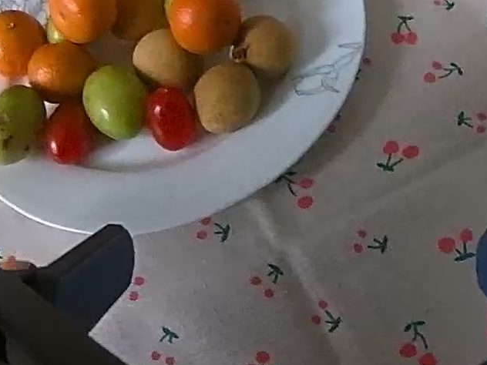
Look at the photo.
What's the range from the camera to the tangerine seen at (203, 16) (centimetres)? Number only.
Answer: 22.7
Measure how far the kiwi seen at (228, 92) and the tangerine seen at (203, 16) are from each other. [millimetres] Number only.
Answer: 32
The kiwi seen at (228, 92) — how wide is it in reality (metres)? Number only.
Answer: 0.026
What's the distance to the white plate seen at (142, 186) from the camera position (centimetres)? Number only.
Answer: 22.5
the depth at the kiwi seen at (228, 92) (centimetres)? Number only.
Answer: 22.7
